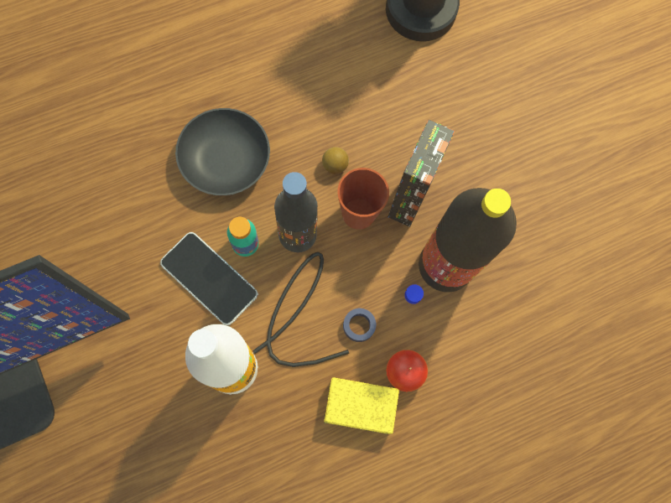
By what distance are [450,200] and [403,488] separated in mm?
447

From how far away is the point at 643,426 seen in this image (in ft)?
3.432

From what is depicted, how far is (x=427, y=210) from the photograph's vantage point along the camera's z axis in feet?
3.674

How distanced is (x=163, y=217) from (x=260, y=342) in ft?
0.822

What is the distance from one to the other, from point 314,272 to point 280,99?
0.299 meters

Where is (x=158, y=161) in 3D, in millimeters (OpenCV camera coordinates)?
(-284, -145, 1125)

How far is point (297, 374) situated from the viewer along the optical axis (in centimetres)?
104.7

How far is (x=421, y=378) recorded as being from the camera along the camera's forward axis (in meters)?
1.005

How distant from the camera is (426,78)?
1179 millimetres

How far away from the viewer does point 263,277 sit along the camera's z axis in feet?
3.552

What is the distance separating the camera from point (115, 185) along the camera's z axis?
3.649 ft

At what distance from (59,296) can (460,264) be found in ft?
1.614

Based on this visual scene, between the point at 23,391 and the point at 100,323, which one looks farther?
the point at 23,391

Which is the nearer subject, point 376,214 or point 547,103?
point 376,214

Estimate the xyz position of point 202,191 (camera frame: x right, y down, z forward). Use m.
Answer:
(-0.205, -0.092, 1.078)

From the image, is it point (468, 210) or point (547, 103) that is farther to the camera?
point (547, 103)

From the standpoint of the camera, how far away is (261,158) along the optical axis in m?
1.114
